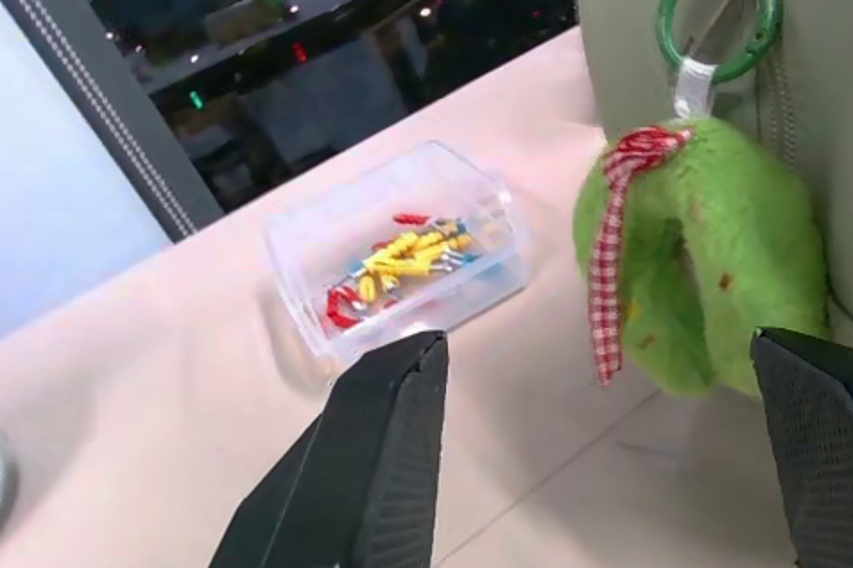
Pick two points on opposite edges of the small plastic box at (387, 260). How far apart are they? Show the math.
True span ≈ 12.3 cm
Opposite edges: (289, 308), (512, 200)
Apparent span = √((512 - 289)² + (308 - 200)²) = 248 px
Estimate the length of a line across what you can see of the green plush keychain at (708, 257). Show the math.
True span ≈ 4.5 cm
Opposite edges: (588, 279), (820, 238)
Apparent span = √((820 - 588)² + (279 - 238)²) = 236 px
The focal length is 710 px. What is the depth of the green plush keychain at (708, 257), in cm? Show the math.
Depth = focal length · true span / apparent span = 710 · 4.5 / 236 = 13.5 cm
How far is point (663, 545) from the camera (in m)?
0.195
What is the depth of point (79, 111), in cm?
65.2
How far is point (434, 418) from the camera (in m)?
0.091
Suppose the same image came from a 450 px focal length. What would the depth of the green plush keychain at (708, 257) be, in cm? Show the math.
Depth = focal length · true span / apparent span = 450 · 4.5 / 236 = 8.6 cm
